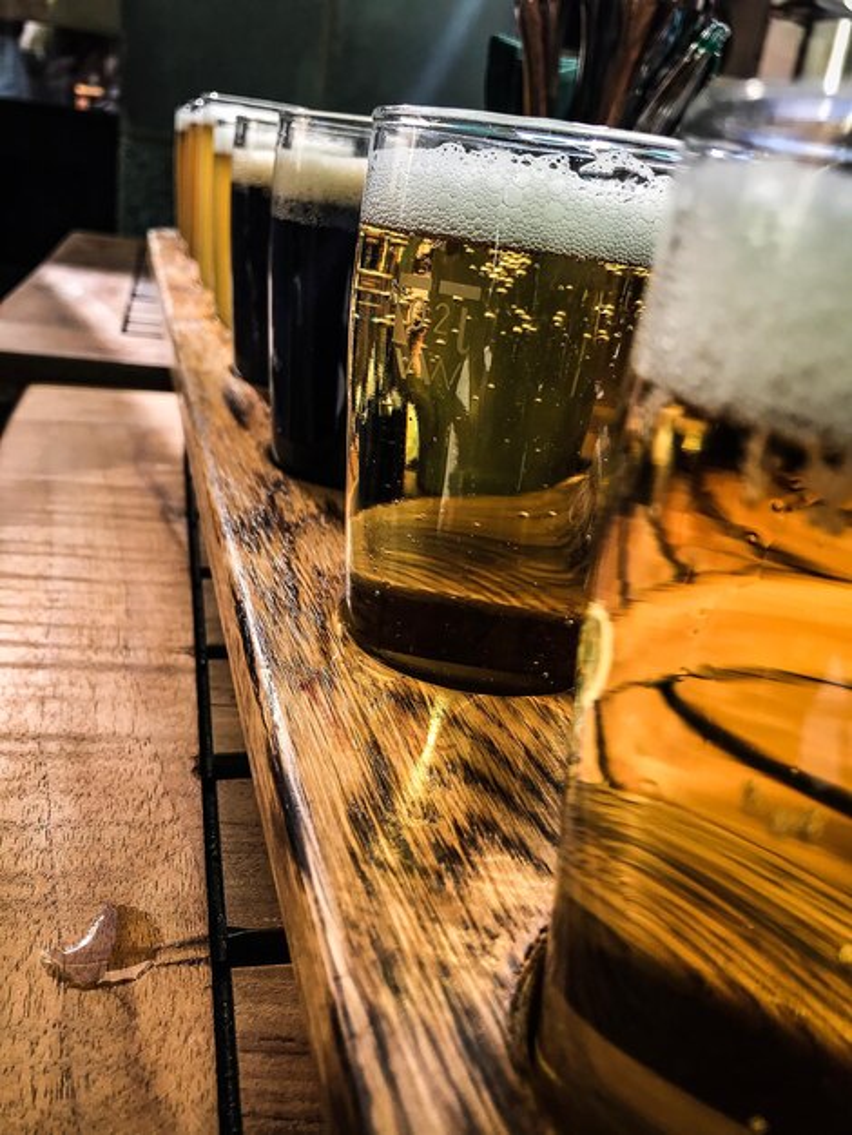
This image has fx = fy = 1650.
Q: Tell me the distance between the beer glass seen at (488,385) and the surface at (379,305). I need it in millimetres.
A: ~26 millimetres
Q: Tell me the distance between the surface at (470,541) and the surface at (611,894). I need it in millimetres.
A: ~103 millimetres
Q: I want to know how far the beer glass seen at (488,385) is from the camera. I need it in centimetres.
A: Somewhere near 29.5 centimetres.
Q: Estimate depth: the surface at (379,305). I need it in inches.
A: It's roughly 11.9 inches from the lens.
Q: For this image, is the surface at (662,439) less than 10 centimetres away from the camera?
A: no
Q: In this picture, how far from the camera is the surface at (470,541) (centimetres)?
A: It's about 30.3 centimetres away.
